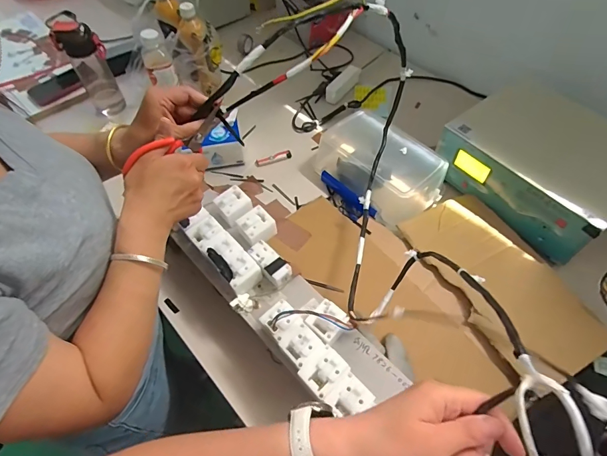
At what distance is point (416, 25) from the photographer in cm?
100.6

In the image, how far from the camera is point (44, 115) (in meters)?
0.905

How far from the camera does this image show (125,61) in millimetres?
989

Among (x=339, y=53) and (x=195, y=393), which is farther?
(x=339, y=53)

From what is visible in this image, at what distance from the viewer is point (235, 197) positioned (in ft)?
2.126

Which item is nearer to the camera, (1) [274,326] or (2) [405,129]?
(1) [274,326]

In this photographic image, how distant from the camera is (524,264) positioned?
662mm

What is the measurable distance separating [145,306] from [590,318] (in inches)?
26.35

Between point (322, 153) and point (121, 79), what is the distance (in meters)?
0.576

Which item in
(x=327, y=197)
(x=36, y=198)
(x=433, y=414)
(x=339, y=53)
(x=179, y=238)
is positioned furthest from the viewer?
(x=339, y=53)

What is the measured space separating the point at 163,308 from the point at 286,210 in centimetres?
29.9

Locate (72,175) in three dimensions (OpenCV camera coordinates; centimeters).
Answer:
(-28.1, -6.3, 45.7)

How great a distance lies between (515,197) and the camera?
682 millimetres

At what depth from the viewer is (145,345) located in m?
0.427

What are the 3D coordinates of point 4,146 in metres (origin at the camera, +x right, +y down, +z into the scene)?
(-0.318, -0.086, 0.400)

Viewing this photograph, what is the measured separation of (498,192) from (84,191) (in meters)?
0.679

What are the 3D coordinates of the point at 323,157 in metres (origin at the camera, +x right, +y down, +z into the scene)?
(0.043, -0.152, 0.807)

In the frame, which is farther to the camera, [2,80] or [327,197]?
[2,80]

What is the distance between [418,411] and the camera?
0.283 metres

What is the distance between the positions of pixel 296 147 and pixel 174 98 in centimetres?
44.8

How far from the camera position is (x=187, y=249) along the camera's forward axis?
2.126 feet

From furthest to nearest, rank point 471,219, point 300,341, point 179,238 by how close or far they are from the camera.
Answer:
point 471,219 → point 179,238 → point 300,341

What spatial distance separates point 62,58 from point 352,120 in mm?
853
